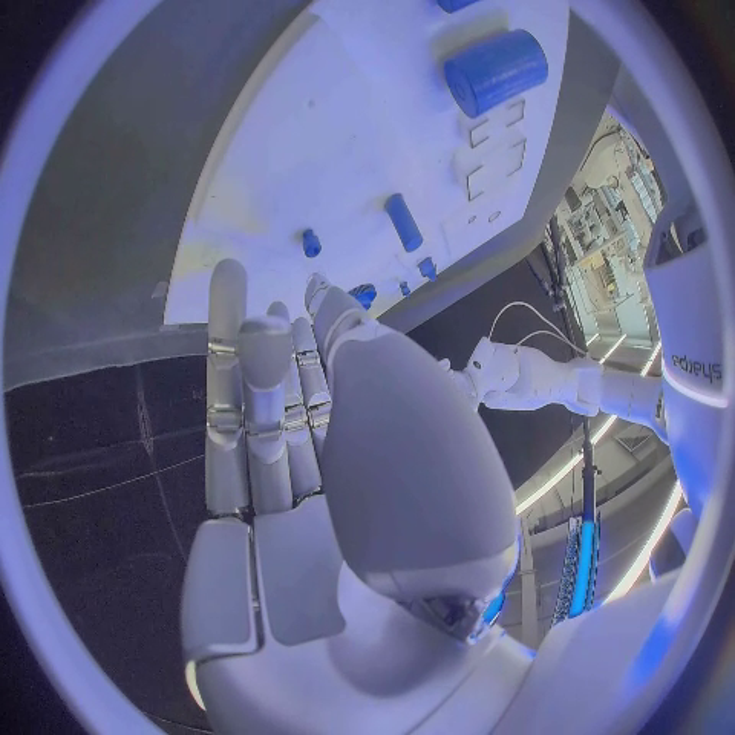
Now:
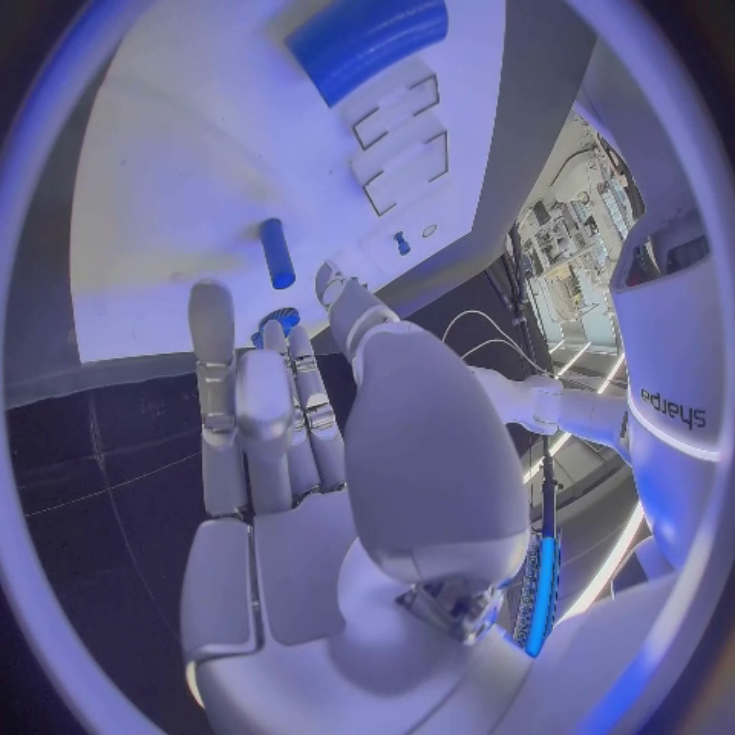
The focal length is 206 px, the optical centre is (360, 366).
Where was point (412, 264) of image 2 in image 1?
[472, 248]
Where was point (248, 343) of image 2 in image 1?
hidden
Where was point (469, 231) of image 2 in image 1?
[520, 219]
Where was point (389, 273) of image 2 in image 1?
[454, 255]
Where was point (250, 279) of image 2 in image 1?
[353, 248]
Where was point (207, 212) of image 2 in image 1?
[347, 175]
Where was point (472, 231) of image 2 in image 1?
[522, 219]
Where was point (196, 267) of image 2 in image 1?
[317, 227]
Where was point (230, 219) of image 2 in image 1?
[361, 187]
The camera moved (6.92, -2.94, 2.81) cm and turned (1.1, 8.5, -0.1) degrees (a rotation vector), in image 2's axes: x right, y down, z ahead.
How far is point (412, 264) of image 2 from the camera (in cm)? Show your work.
Same point in image 1: (472, 248)
Lens distortion: too large to triangulate
Depth ~ 32.9 cm
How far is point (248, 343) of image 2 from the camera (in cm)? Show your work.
Same point in image 1: hidden, so can't triangulate
Depth ~ 30.3 cm
